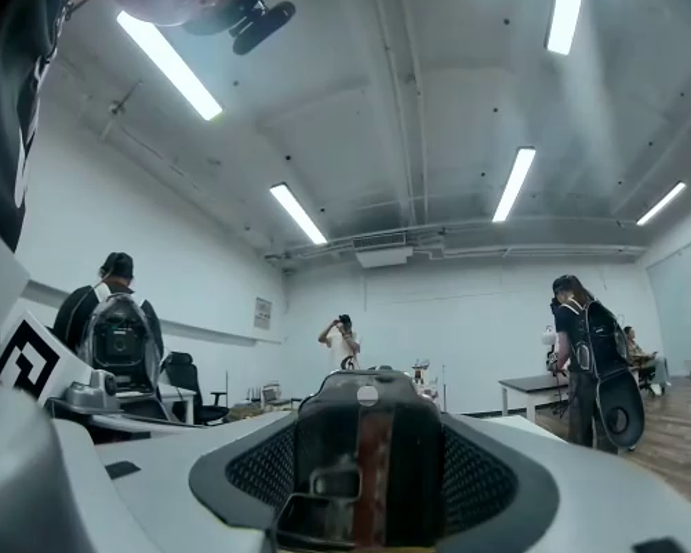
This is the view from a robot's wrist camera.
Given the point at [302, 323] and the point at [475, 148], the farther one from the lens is the point at [302, 323].
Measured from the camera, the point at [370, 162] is 254 cm away.
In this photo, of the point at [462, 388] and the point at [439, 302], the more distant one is the point at [439, 302].
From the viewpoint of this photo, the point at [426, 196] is 287 cm away.
